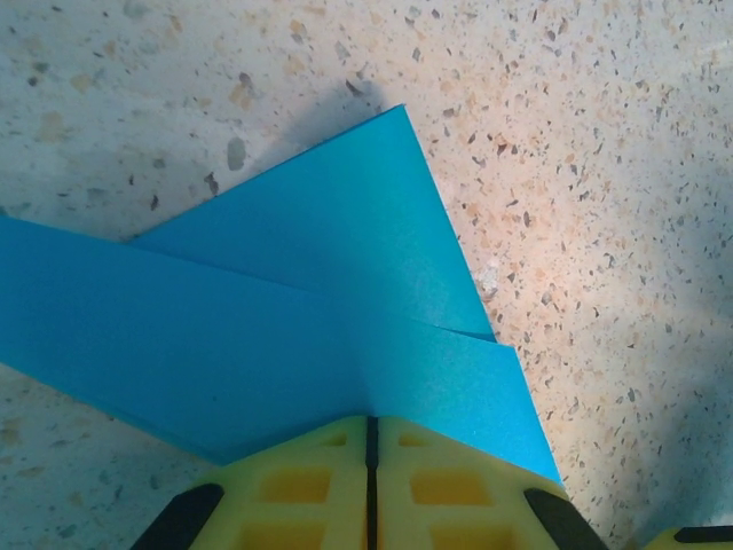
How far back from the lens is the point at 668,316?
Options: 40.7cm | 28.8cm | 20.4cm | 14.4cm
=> 14.4cm
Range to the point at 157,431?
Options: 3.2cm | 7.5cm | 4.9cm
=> 7.5cm
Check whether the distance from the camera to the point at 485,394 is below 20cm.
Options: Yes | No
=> Yes
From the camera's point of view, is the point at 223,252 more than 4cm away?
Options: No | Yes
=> Yes
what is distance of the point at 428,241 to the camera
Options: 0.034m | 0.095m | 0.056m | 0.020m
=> 0.095m
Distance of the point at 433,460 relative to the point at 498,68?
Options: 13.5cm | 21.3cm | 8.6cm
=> 8.6cm
